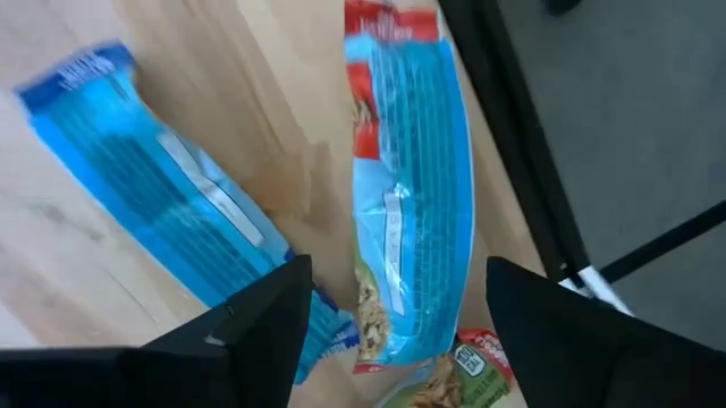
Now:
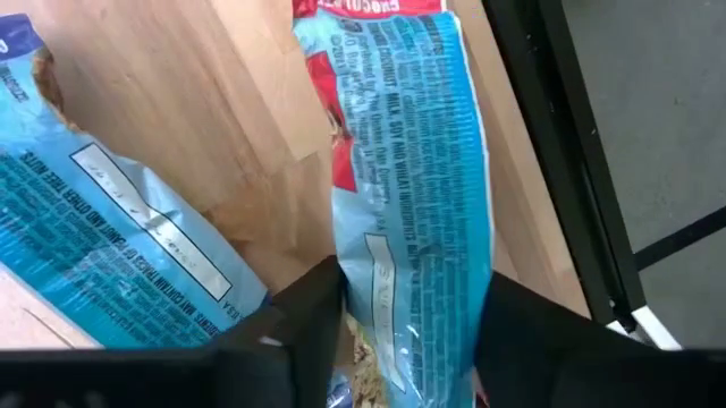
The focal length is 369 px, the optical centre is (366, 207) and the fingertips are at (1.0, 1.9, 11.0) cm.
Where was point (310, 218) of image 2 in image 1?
[320, 191]
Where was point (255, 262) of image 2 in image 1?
[279, 226]
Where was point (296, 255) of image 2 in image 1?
[310, 222]
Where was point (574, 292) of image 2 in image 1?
[531, 253]
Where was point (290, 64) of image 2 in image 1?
[308, 73]
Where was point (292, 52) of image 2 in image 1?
[307, 64]
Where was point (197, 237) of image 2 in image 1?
[239, 200]
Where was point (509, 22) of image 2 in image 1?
[474, 48]
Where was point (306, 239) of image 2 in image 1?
[317, 210]
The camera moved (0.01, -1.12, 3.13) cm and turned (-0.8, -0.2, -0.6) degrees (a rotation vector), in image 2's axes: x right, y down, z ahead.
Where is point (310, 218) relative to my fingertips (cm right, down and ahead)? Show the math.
Same point in image 1: (320, 191)
Lens distortion: small
Corrected for the turn = (320, 191) rotated by (0.8, 0.2, 0.6) degrees = (321, 185)
Shift in y = 185 − 218 = -33 px
Pixels from centre = 185 − 207 = -22 px
Depth = (focal length × move down − pixels from centre × move ahead) ÷ shift = (369 × (-1.12) − (-22) × 3.13) ÷ (-33) = (-413.28 − (-68.86)) ÷ (-33) = -344.42 ÷ (-33) = 10.4 cm
Right of the camera = (x − centre x) × depth ÷ focal length = (310 − 366) × 10.4 ÷ 369 = -1.6 cm
Down from the camera = (y − centre y) × depth ÷ focal length = (218 − 207) × 10.4 ÷ 369 = 0.3 cm
From the fingertips = (right, down, depth) − fingertips = (-1.6, 0.3, 10.4) − (1.0, 1.9, 11.0) = (-2.6, -1.6, -0.6) cm
Would the fingertips close on that exact spot? maybe
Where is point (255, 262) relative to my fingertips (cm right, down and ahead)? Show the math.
Same point in image 1: (279, 226)
Lens distortion: small
Corrected for the turn = (279, 226) rotated by (0.8, 0.2, 0.6) degrees = (280, 220)
Shift in y = 220 − 262 = -42 px
Pixels from centre = 220 − 207 = 13 px
Depth = (focal length × move down − pixels from centre × move ahead) ÷ shift = (369 × (-1.12) − 13 × 3.13) ÷ (-42) = (-413.28 − 40.69) ÷ (-42) = -453.97 ÷ (-42) = 10.8 cm
Right of the camera = (x − centre x) × depth ÷ focal length = (255 − 366) × 10.8 ÷ 369 = -3.2 cm
Down from the camera = (y − centre y) × depth ÷ focal length = (262 − 207) × 10.8 ÷ 369 = 1.6 cm
From the fingertips = (right, down, depth) − fingertips = (-3.2, 1.6, 10.8) − (1.0, 1.9, 11.0) = (-4.2, -0.3, -0.2) cm
Would the fingertips close on that exact spot? maybe
